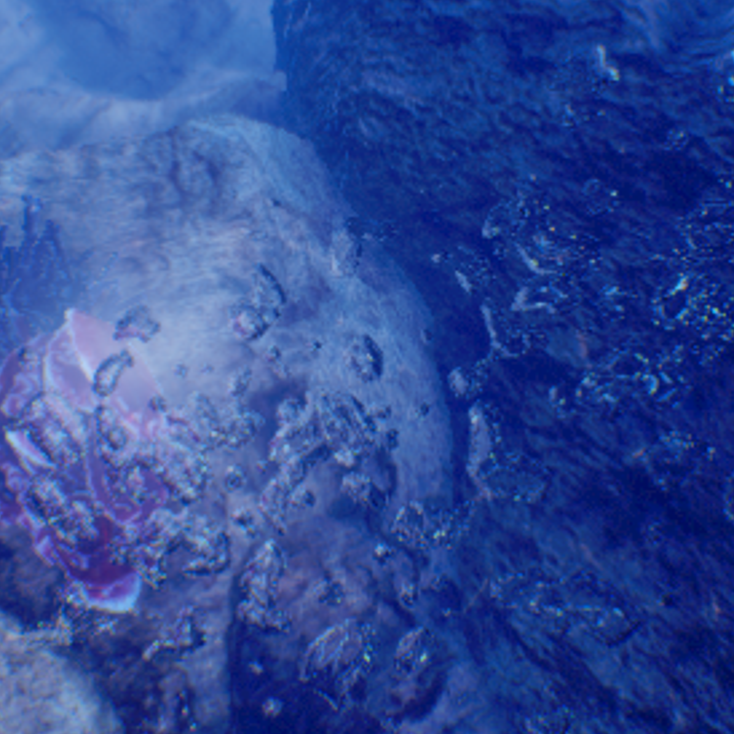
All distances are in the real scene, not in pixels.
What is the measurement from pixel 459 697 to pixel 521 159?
3.15m

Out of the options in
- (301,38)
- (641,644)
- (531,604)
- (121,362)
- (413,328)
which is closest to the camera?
(121,362)

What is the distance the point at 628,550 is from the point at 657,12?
3308 millimetres

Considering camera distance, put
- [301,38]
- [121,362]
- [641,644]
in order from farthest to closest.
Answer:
[301,38]
[641,644]
[121,362]

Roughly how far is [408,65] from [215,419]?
2.79 meters

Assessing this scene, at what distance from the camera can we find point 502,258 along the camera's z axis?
556cm

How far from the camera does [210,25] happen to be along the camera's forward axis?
994 cm

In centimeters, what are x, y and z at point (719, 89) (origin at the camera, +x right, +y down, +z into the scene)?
(203, -161, 471)

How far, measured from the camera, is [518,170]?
539 cm

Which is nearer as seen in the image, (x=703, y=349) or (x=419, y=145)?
(x=703, y=349)

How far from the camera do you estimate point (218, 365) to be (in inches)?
204

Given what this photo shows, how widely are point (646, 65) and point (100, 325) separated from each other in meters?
3.53

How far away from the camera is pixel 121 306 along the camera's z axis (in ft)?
15.8

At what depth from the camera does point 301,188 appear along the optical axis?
606cm

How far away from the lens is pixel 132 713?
167 inches

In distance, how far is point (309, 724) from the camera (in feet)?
15.8

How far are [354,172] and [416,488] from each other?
2289 millimetres

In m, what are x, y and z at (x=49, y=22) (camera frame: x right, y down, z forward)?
(-3.77, -4.13, 9.78)

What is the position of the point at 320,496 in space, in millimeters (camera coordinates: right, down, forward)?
(-274, 732, 5299)

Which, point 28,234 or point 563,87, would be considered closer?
point 28,234

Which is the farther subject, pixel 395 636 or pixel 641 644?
pixel 395 636

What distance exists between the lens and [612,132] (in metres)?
5.09

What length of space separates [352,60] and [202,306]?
2.26m
